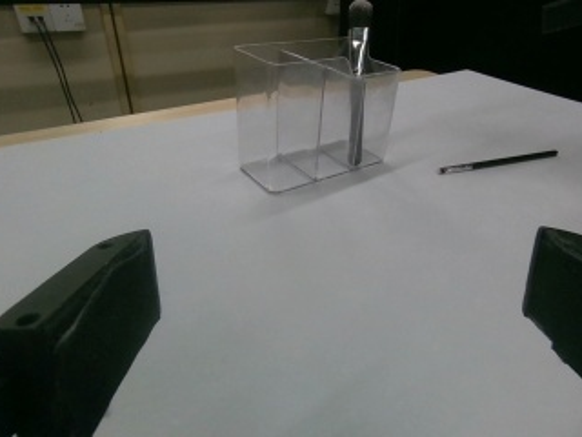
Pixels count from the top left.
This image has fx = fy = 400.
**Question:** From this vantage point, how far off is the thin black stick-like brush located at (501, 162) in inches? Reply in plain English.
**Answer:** The thin black stick-like brush located at (501, 162) has a depth from the camera of 14.7 inches.

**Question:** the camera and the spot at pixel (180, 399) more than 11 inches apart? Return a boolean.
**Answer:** false

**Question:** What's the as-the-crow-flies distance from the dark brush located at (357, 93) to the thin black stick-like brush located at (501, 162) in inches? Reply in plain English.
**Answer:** The vector from the dark brush located at (357, 93) to the thin black stick-like brush located at (501, 162) has a length of 6.7 inches.

